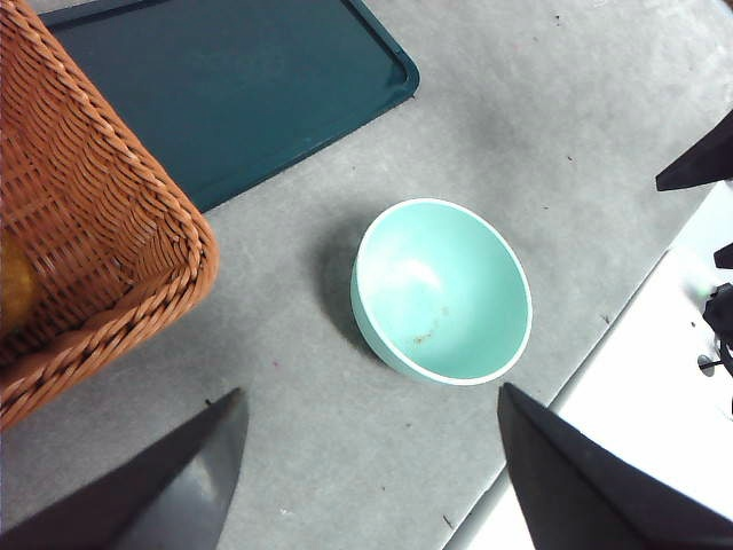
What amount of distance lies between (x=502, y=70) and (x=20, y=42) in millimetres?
398

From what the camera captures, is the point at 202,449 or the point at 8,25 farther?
the point at 8,25

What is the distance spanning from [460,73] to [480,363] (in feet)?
0.945

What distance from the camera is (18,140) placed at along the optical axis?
292 mm

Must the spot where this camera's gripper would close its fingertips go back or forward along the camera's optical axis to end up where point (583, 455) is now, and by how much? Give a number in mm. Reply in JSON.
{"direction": "back", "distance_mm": 36}

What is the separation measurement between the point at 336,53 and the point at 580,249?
265 mm

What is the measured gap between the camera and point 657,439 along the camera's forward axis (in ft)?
1.336

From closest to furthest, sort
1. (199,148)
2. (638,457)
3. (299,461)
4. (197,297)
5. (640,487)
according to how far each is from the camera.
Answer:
(640,487) → (197,297) → (299,461) → (199,148) → (638,457)

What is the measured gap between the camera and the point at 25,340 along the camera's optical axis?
0.842 feet

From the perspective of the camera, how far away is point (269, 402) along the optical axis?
30.2 cm

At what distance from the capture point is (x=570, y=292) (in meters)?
0.432

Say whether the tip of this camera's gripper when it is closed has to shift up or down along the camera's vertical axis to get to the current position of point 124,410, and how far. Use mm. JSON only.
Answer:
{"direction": "down", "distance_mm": 40}

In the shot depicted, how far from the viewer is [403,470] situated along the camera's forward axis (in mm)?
319

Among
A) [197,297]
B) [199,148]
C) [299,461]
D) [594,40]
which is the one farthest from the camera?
[594,40]

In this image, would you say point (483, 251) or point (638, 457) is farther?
point (638, 457)

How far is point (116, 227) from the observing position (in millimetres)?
280

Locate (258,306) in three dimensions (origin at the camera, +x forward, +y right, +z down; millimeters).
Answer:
(321, -72, 19)

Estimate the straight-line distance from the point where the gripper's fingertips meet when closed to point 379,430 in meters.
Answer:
0.210

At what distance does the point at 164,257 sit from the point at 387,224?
0.465ft

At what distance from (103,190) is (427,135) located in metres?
0.257

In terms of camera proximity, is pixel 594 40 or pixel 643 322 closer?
pixel 643 322

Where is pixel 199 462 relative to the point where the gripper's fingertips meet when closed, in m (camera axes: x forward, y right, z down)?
(-0.028, -0.033, 0.004)

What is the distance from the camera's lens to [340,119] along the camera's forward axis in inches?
15.68

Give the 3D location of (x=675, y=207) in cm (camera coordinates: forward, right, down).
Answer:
(53.5, 30.7, -6.9)

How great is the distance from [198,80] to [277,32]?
0.085 meters

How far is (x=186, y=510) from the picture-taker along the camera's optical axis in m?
0.091

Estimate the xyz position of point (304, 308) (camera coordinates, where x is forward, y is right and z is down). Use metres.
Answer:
(0.332, -0.046, 0.021)
